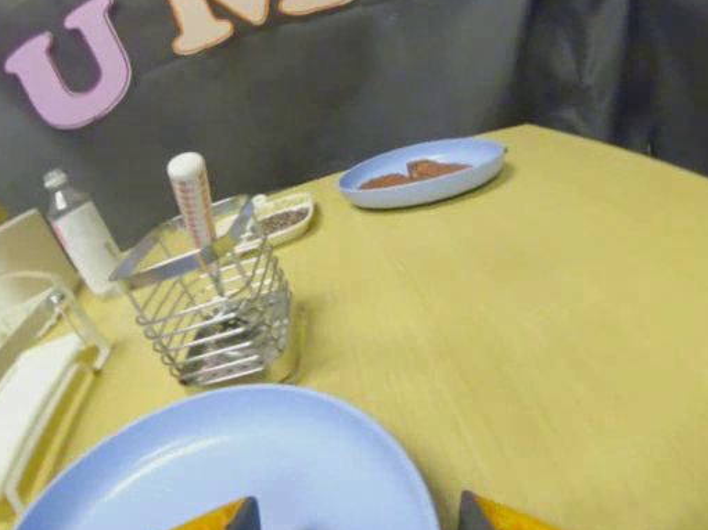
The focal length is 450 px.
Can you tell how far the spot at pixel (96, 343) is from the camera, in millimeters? 375 millimeters
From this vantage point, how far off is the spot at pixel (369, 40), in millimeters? 765 millimeters
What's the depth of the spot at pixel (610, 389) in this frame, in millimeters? 182 millimeters
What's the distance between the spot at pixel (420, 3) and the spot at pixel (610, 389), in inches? 33.1 inches
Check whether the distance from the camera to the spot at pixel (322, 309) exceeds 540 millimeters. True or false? false
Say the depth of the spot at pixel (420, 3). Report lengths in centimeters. 72.2 centimeters
